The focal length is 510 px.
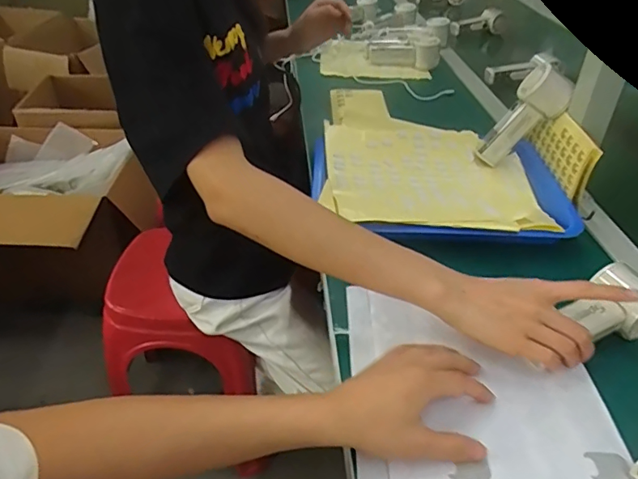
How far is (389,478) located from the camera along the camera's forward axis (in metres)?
0.394

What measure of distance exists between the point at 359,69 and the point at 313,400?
0.914 metres

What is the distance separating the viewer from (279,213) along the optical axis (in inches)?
19.34

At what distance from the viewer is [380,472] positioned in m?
0.399

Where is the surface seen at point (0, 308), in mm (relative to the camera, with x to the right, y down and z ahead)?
(-893, 194, 1430)

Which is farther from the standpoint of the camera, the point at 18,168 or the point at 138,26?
the point at 18,168

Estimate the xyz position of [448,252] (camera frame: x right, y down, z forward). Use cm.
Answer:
(15.7, 1.5, 62.0)

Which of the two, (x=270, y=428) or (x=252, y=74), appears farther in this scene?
(x=252, y=74)

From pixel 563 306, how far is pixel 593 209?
0.811 feet

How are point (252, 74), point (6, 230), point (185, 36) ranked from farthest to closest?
1. point (6, 230)
2. point (252, 74)
3. point (185, 36)

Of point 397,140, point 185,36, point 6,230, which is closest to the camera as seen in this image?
point 185,36

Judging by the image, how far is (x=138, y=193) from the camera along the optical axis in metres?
1.386

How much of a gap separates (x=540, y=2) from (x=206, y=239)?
1.521 metres

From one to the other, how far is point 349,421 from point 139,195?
1.161 metres

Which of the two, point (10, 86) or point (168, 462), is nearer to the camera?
point (168, 462)

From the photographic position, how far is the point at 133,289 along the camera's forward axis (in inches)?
37.96

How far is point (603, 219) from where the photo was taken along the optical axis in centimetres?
68.5

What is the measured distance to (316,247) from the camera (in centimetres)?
49.5

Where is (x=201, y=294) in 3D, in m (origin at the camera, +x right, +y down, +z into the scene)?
(-0.191, 0.089, 0.829)

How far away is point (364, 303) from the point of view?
546mm

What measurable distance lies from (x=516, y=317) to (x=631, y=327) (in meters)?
0.129

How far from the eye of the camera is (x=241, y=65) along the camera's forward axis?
2.199 feet

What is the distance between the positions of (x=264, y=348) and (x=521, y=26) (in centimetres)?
148.2
